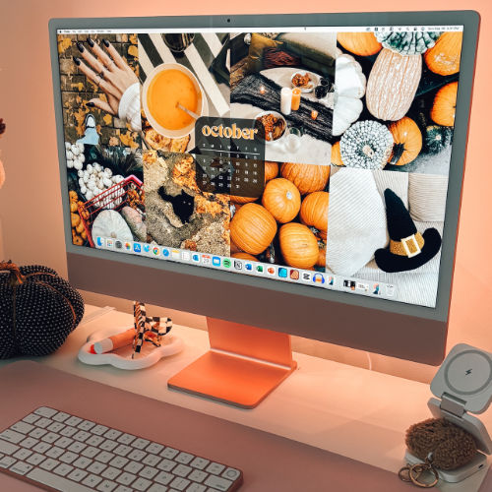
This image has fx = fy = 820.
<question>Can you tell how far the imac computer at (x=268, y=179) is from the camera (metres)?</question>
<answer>The imac computer at (x=268, y=179) sits about 0.940m away.</answer>
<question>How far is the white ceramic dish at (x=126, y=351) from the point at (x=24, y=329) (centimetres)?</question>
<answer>Estimated: 14.2cm.</answer>
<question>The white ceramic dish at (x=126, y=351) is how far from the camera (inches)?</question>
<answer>44.5in.</answer>
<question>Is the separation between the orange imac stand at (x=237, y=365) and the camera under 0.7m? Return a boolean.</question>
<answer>False</answer>
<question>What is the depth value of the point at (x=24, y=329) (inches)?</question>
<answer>Looks like 42.6in.</answer>
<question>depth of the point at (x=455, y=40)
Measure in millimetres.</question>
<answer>That's 822mm.</answer>
